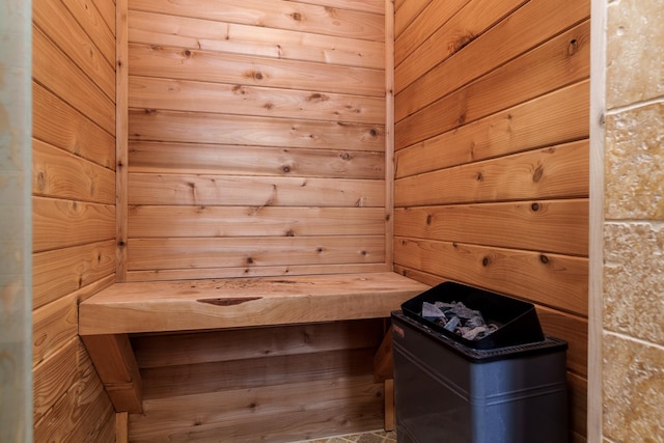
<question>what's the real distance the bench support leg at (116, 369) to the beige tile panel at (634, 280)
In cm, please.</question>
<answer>The actual distance between the bench support leg at (116, 369) and the beige tile panel at (634, 280) is close to 151.1 cm.</answer>
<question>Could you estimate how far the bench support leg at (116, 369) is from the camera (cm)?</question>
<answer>From the viewpoint of this photo, the bench support leg at (116, 369) is 142.0 cm away.</answer>
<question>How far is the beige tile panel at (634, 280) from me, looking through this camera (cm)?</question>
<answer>The range from the camera to the beige tile panel at (634, 280) is 71.9 cm.</answer>
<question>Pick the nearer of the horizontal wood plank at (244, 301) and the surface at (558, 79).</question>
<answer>Checking the horizontal wood plank at (244, 301) against the surface at (558, 79), the one with less depth is the surface at (558, 79).</answer>
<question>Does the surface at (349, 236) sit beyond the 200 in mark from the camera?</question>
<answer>No</answer>
